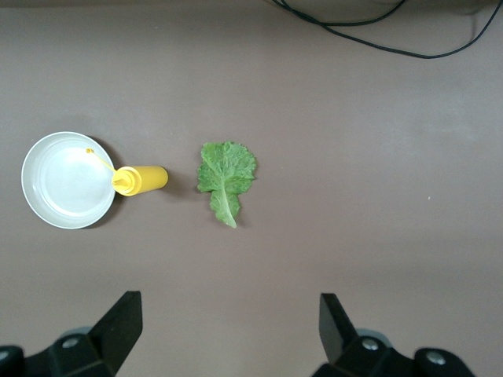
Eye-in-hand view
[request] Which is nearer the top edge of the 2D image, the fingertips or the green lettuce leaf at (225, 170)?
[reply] the green lettuce leaf at (225, 170)
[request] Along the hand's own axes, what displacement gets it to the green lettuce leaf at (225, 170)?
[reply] 3.9 cm left, then 4.6 cm up, then 44.4 cm forward
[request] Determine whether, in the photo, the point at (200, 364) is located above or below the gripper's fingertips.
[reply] below
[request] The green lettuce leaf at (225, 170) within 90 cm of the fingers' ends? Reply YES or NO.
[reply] YES
